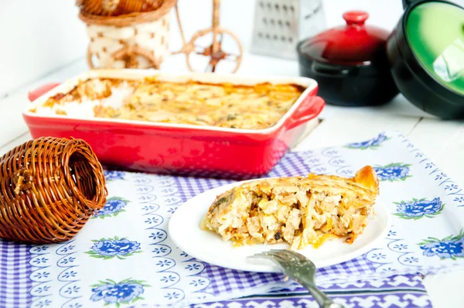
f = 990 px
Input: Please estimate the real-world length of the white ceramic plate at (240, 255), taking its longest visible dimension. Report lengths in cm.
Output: Physically, the white ceramic plate at (240, 255) is about 19.0 cm in length.
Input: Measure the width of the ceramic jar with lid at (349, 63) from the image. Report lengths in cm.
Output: The true width of the ceramic jar with lid at (349, 63) is 12.1 cm.
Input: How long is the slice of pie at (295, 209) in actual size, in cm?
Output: In the real world, the longest dimension of the slice of pie at (295, 209) is about 15.6 cm.
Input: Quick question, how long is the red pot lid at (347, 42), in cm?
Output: The overall length of the red pot lid at (347, 42) works out to 11.1 cm.
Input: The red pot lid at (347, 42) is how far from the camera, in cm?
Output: The red pot lid at (347, 42) sits 120.2 cm from the camera.
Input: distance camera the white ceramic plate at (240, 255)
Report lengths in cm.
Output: The depth of the white ceramic plate at (240, 255) is 86.4 cm.
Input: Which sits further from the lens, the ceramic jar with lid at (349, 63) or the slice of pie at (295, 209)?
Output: Comparing how far the slice of pie at (295, 209) and the ceramic jar with lid at (349, 63) are from the camera, the farther is the ceramic jar with lid.
